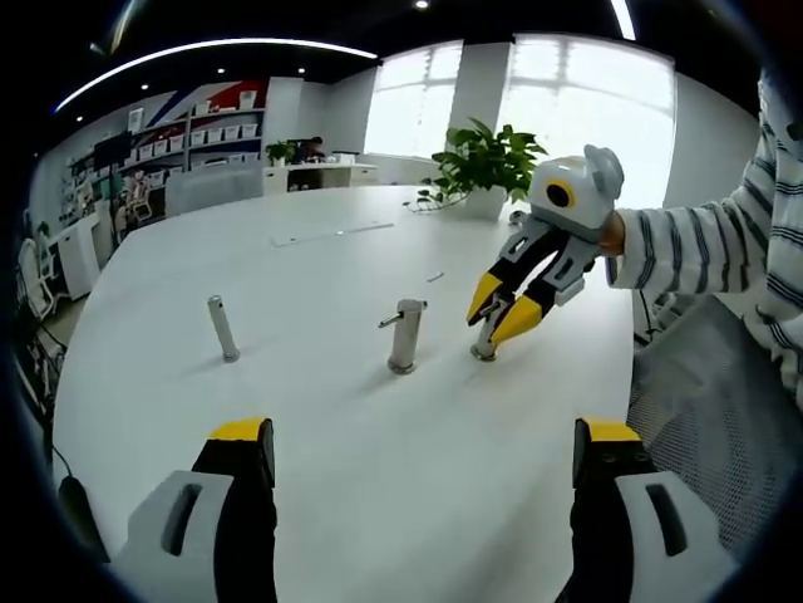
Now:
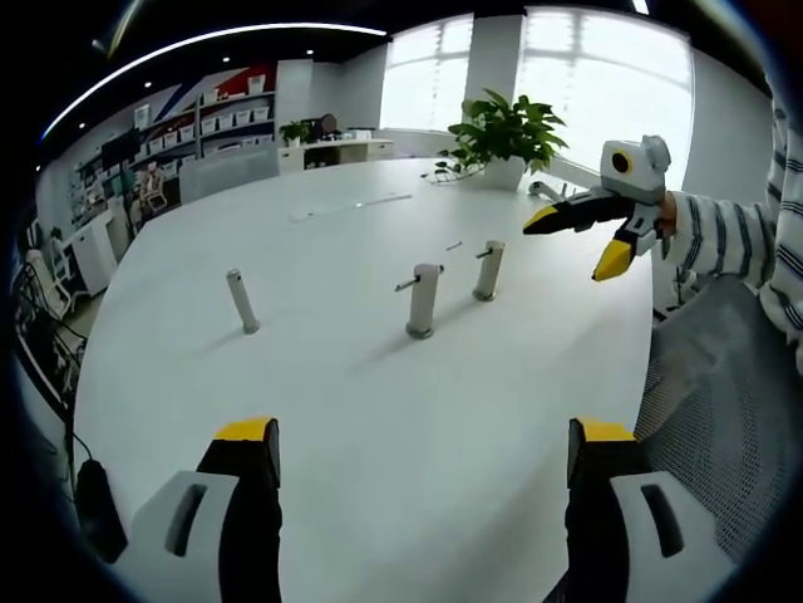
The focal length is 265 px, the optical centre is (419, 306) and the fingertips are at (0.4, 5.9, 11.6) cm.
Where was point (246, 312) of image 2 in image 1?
[227, 340]
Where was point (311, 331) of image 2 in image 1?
[293, 362]
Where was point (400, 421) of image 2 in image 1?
[384, 457]
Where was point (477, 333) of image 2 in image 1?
[459, 369]
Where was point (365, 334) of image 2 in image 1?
[347, 368]
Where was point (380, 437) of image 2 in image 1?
[365, 473]
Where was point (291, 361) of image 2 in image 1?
[273, 393]
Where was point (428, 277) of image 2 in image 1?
[411, 313]
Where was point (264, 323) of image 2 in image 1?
[244, 352]
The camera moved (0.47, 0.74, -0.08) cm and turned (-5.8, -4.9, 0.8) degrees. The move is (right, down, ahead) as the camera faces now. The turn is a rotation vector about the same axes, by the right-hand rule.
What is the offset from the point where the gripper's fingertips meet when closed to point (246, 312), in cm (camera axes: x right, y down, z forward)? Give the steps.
Same point in image 1: (227, 340)
Lens distortion: too large to triangulate
Depth by eye ≈ 20.7 cm
Right of the camera ≈ -15.9 cm
Down from the camera ≈ 0.5 cm
Offset = (right, down, depth) − fingertips = (-15.9, 0.5, 20.7) − (0.4, 5.9, 11.6) = (-16.3, -5.4, 9.1) cm
Between the fingers? no
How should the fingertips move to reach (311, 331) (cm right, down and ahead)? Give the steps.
Same point in image 1: (293, 362)
Lens distortion: too large to triangulate
Depth by eye ≈ 23.1 cm
Right of the camera ≈ -10.0 cm
Down from the camera ≈ 2.2 cm
Offset = (right, down, depth) − fingertips = (-10.0, 2.2, 23.1) − (0.4, 5.9, 11.6) = (-10.4, -3.7, 11.5) cm
Between the fingers? no
